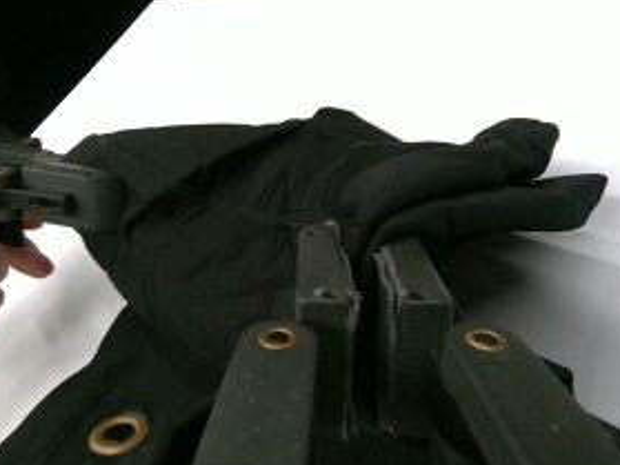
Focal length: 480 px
(1) Estimate depth: the garment located at x=278, y=225.
[A] 4 centimetres
[B] 33 centimetres
[C] 8 centimetres
[D] 16 centimetres
Solution: D
(2) Is pixel x=576, y=203 more in the foreground than pixel x=96, y=334?
[A] No
[B] Yes
Solution: B
(3) Estimate the camera's range to pixel x=63, y=363.
[A] 232 centimetres
[B] 55 centimetres
[C] 113 centimetres
[D] 27 centimetres
Solution: D
(4) Depth reading at pixel x=583, y=78?
[A] 13 centimetres
[B] 33 centimetres
[C] 20 centimetres
Solution: C
(5) I need to know if pixel x=92, y=208 is closer than 10 centimetres to the camera.
[A] Yes
[B] No
Solution: B
(6) Which has the larger depth value, pixel x=465, y=90 or pixel x=294, y=14?
[A] pixel x=294, y=14
[B] pixel x=465, y=90
Solution: A
(7) Can you measure the garment located at x=278, y=225 to pixel x=63, y=363?
[A] 40 centimetres
[B] 19 centimetres
Solution: B
(8) Report the point-to-point distance between pixel x=96, y=334 and pixel x=294, y=14.
[A] 17 centimetres
[B] 27 centimetres
Solution: B
